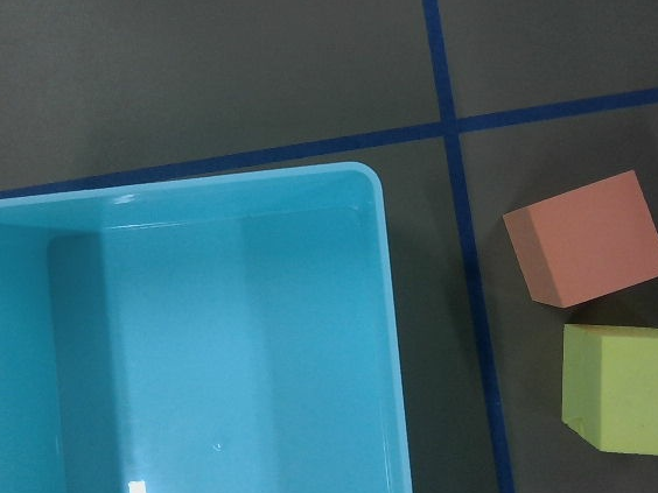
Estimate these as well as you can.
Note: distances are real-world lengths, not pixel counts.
<question>The spot at [347, 71] to the spot at [596, 400], how far?</question>
<answer>25.8 centimetres.</answer>
<question>depth from camera for the spot at [267, 259]</question>
<answer>37.0 centimetres.</answer>
<question>Identify the one closer to the camera: the spot at [347, 71] or the spot at [596, 400].</question>
<answer>The spot at [596, 400].</answer>
<question>At what distance from the camera does the spot at [75, 466] appear?</question>
<answer>37.5 centimetres.</answer>
<question>how far between the spot at [267, 259] and the spot at [75, 466]</question>
<answer>19.5 centimetres.</answer>
<question>Report the depth value at the spot at [195, 399].</question>
<answer>37.1 centimetres.</answer>
<question>is the spot at [349, 129] further away than 90 centimetres from cam
Yes or no?</question>
<answer>No.</answer>
<question>The spot at [349, 129] from the spot at [195, 399], distance?</question>
<answer>21.2 centimetres.</answer>
